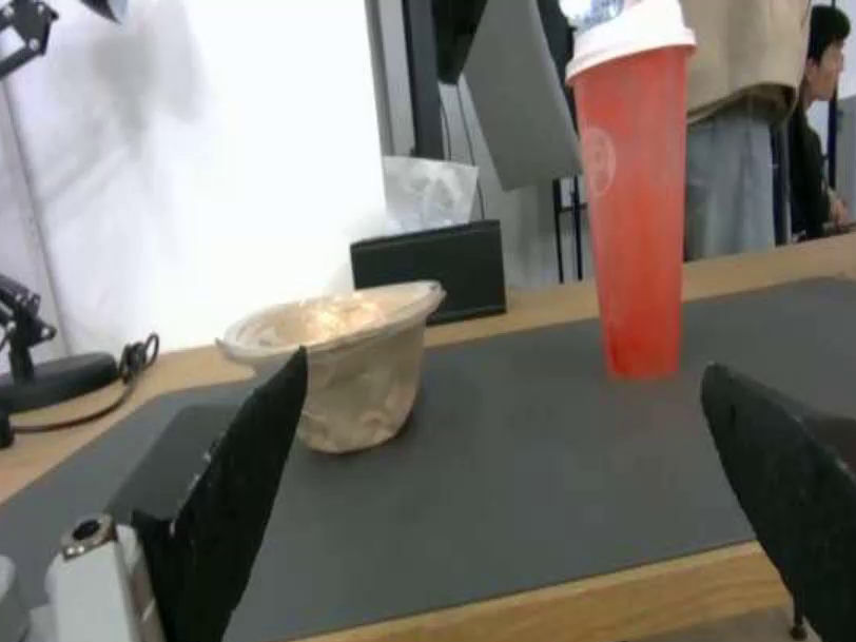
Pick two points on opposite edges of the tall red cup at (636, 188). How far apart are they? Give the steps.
Physical size ≈ 6.7 cm
Opposite edges: (587, 186), (685, 190)
Size in the image = √((685 - 587)² + (190 - 186)²) = 98 px
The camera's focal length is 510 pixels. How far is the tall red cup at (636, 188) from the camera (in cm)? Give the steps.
Distance from the camera = focal length × physical size / size in the image = 510 × 6.7 / 98 = 34.9 cm
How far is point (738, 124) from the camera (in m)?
1.13
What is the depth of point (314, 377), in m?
0.30
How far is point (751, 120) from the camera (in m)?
1.13
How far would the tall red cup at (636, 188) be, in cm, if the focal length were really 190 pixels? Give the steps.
Distance from the camera = focal length × physical size / size in the image = 190 × 6.7 / 98 = 13.0 cm
